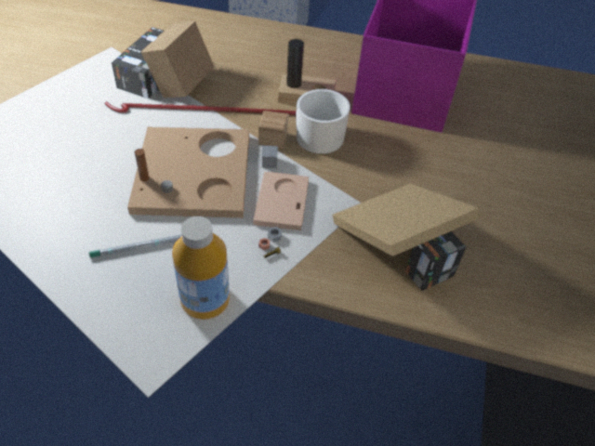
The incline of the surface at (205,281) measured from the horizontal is 90°.
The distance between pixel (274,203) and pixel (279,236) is 2.1 in.
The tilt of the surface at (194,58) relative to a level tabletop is 68°.
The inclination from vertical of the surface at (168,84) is 0°.
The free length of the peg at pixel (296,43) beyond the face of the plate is 2.7 in.
